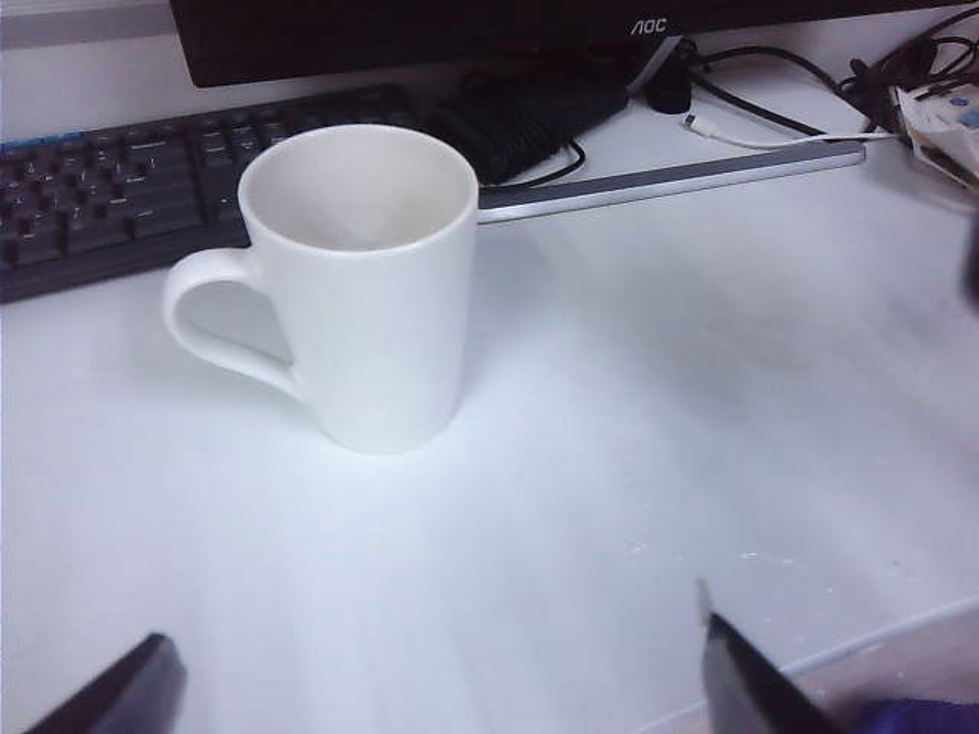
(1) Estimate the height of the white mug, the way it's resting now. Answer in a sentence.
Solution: Its top is 0.123 m up.
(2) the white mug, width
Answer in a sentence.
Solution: It's about 0.100 m across.
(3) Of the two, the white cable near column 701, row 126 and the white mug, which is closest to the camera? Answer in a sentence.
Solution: The white mug is closest.
